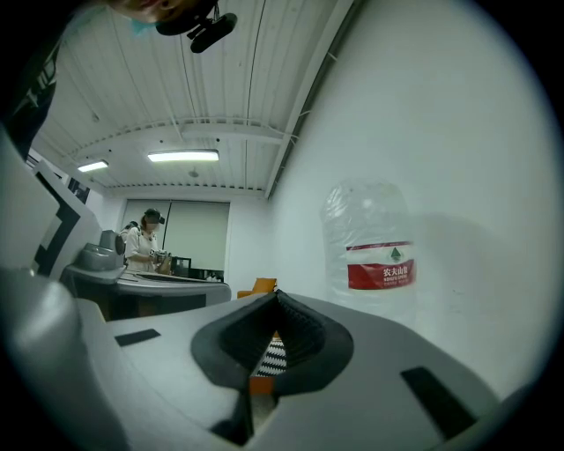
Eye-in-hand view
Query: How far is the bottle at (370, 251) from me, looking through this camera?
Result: ~25.7 cm.
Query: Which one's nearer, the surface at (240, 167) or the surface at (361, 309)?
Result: The surface at (361, 309).
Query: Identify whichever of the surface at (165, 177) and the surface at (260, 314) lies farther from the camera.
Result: The surface at (165, 177).
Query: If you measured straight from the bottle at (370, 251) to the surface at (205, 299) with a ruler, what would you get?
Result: ~30.6 cm.
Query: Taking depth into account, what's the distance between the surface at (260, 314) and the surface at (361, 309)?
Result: ~28.7 cm.
